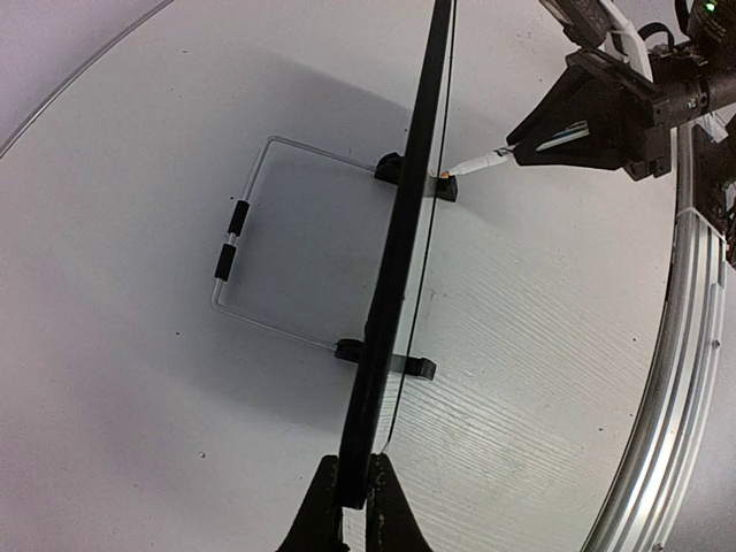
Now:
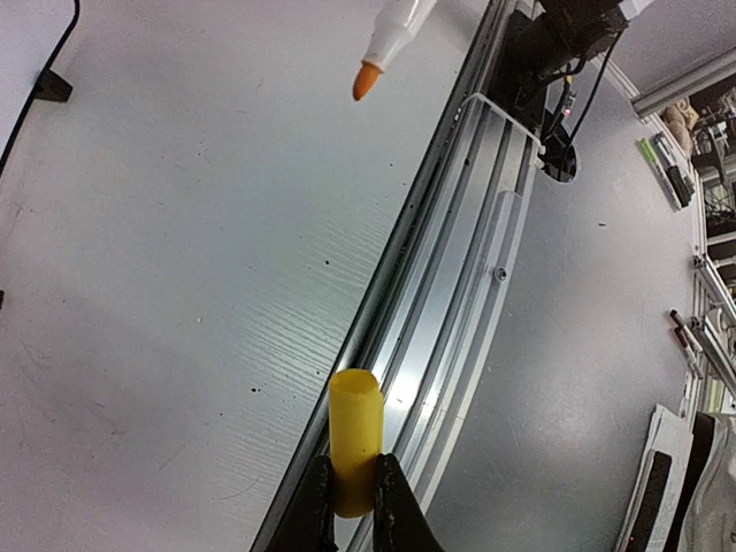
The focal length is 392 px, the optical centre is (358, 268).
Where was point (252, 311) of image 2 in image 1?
[600, 376]
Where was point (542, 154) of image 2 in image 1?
[727, 250]
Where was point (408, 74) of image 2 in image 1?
[652, 193]
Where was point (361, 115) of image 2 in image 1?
[636, 230]
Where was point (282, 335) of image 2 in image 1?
[614, 392]
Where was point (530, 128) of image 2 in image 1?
[721, 231]
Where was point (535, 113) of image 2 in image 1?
[723, 220]
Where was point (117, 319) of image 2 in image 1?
[521, 386]
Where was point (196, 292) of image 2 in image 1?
[570, 365]
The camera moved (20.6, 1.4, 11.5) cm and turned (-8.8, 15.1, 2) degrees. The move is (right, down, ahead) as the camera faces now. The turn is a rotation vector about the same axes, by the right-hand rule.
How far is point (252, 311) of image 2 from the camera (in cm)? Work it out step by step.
In image 1: (600, 376)
Lens distortion: too large to triangulate
Depth ≈ 25.0 cm
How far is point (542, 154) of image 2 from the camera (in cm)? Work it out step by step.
In image 1: (727, 250)
Lens distortion: too large to triangulate
Depth ≈ 38.4 cm
